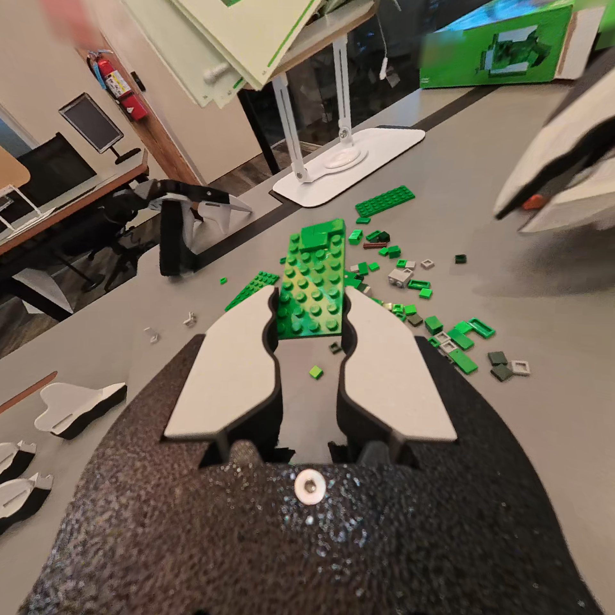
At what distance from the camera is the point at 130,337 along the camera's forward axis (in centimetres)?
37.2

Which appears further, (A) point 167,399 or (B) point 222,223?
(B) point 222,223

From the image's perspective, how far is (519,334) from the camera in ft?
0.54

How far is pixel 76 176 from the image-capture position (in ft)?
6.44

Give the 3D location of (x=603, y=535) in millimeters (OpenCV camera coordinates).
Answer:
(119, 92, 104)

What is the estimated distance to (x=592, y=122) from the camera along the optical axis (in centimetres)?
14.2

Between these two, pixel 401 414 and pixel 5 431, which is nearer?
pixel 401 414

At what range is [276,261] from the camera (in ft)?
1.04

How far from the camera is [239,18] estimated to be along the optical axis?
218 mm

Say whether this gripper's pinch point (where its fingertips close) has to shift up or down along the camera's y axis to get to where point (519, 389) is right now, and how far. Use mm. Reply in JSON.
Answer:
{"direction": "down", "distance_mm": 55}

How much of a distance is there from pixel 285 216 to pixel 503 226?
27.0 centimetres

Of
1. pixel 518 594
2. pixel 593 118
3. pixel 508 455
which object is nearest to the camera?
pixel 518 594

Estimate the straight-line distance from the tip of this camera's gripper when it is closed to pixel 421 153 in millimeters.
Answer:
343

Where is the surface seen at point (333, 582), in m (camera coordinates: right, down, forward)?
(0.004, 0.041, 0.039)

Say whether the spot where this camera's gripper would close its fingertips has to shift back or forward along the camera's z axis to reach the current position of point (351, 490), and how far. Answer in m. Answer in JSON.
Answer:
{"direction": "back", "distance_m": 0.095}

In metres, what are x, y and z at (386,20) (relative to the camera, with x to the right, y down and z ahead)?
(0.865, -3.127, 2.816)

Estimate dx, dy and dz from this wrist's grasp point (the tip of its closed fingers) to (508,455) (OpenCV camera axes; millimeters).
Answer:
(45, 43, -85)

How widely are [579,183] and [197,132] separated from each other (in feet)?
12.72

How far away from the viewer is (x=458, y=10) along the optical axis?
103.70 inches

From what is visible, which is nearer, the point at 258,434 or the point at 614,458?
the point at 258,434

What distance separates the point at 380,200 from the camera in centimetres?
31.6

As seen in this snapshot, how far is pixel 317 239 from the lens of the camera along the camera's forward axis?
0.13 m

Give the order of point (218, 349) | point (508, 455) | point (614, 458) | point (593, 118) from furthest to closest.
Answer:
point (593, 118) → point (614, 458) → point (218, 349) → point (508, 455)

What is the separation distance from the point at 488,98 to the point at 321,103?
290.9 centimetres

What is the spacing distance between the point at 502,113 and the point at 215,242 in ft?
1.48

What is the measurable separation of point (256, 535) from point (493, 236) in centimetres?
26.6

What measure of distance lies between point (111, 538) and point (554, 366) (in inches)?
7.92
